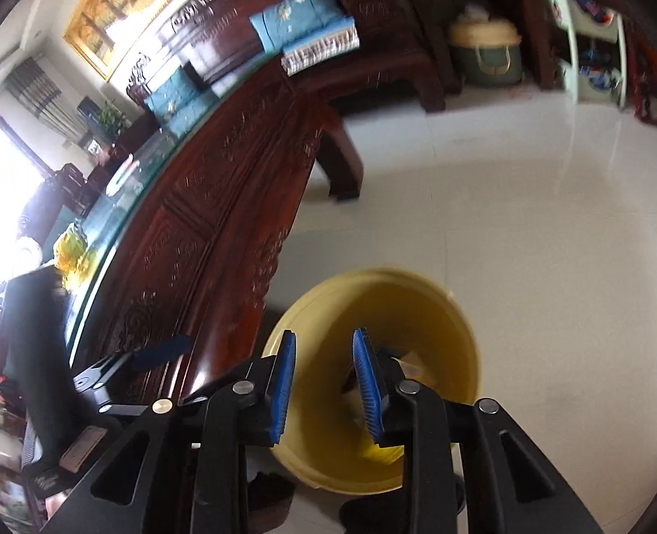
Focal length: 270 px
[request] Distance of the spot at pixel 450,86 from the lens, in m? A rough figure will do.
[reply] Approximately 0.85 m.
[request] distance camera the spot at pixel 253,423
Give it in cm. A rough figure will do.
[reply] The camera is 6 cm from the spot at pixel 253,423.
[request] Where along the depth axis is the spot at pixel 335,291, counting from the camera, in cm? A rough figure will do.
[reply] I'd say 38 cm.
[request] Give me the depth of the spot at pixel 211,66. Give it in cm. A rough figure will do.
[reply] Around 130 cm.
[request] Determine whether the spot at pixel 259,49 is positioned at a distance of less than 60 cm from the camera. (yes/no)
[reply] no
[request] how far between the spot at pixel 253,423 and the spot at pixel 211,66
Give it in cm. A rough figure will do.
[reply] Roughly 201 cm.
